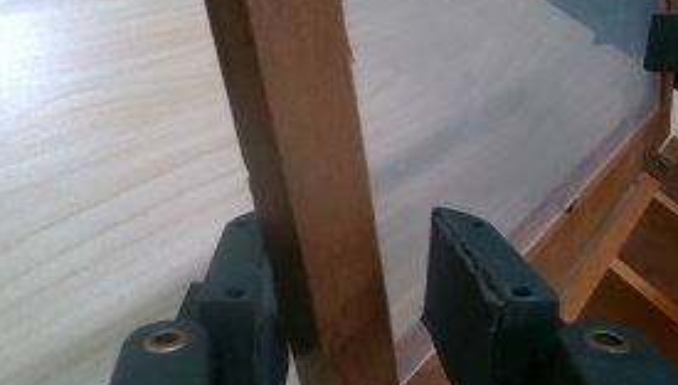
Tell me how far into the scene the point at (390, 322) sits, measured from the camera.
9.1 centimetres
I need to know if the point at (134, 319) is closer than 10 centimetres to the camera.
no
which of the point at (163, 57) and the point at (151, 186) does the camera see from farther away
the point at (163, 57)
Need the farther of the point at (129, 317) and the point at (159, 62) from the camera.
the point at (159, 62)
